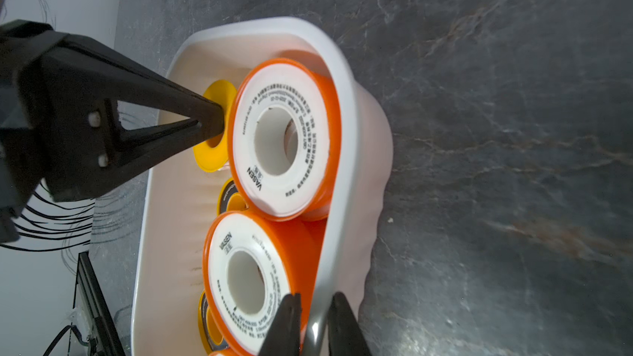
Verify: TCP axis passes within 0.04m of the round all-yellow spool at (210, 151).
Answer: No.
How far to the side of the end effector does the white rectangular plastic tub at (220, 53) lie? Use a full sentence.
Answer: In the left-right direction, the white rectangular plastic tub is displaced from the claw by 0.057m to the left.
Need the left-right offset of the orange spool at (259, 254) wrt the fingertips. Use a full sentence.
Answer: For the fingers to line up with the orange spool at (259, 254), the hand should shift 0.027m to the left.
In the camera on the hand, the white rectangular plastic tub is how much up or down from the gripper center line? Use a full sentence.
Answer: In the wrist view, the vertical jog that puts the tool tip in line with the white rectangular plastic tub is 0.075m up.
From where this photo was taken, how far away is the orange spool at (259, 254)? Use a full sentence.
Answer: The depth of the orange spool at (259, 254) is 0.124m.
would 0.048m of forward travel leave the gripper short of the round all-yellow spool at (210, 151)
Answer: Yes.
